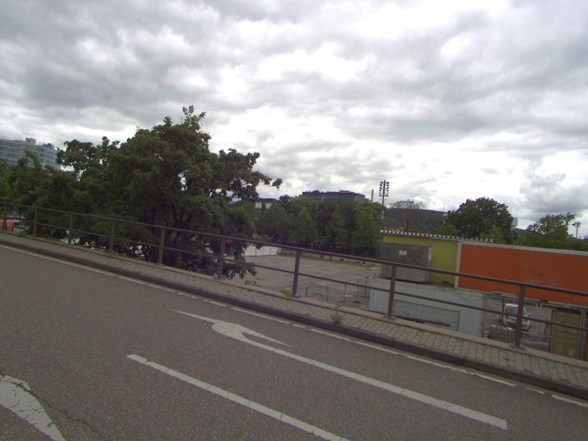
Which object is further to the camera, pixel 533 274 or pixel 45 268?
pixel 533 274

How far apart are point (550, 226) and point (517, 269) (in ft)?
195

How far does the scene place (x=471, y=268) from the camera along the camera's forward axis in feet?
66.3

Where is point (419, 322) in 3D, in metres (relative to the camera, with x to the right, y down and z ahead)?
(6.83, 5.35, 20.05)

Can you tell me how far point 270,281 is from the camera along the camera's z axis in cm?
3836

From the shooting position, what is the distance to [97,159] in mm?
15925

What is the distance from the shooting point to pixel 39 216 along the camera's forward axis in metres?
12.9

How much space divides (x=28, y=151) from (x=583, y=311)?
1015 inches

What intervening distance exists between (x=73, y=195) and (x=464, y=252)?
1912 cm

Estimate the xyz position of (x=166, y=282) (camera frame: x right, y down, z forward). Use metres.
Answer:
(-2.89, 1.34, 8.01)

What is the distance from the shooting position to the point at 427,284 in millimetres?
21044

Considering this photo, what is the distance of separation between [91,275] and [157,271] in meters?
1.47

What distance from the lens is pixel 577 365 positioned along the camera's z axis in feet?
59.3

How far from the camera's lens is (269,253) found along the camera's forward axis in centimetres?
7802

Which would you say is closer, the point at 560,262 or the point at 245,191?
the point at 245,191

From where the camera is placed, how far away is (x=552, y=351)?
18.6 m

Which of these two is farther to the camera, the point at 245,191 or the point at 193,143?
the point at 245,191

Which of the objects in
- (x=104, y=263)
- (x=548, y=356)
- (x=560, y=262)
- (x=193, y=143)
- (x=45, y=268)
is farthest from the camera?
(x=548, y=356)

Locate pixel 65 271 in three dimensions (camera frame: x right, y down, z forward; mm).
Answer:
(-5291, 1146, 8108)

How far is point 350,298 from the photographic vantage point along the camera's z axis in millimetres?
33247

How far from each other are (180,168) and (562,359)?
1993cm

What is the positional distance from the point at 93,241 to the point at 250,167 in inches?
274

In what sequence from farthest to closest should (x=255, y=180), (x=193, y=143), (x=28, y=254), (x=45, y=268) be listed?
1. (x=255, y=180)
2. (x=193, y=143)
3. (x=28, y=254)
4. (x=45, y=268)
